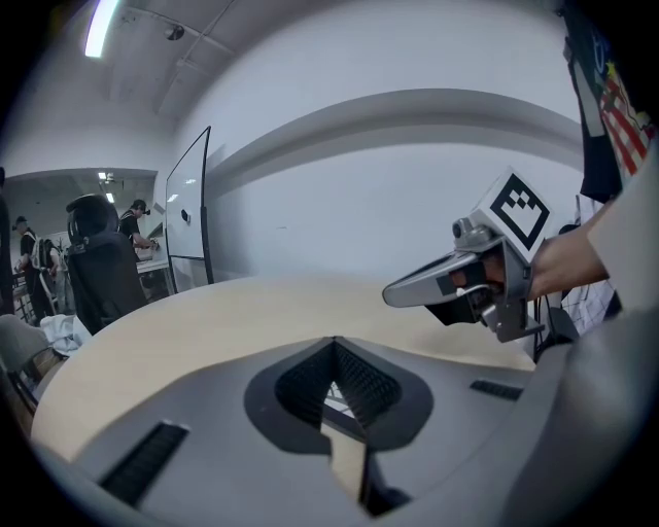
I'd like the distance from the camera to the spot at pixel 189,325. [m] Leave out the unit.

0.30

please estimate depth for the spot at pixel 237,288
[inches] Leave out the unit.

23

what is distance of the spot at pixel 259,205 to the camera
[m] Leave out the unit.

0.92

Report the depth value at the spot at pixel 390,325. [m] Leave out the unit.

0.31

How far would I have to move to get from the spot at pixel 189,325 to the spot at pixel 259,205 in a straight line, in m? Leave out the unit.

0.83

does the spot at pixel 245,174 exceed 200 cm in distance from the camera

No

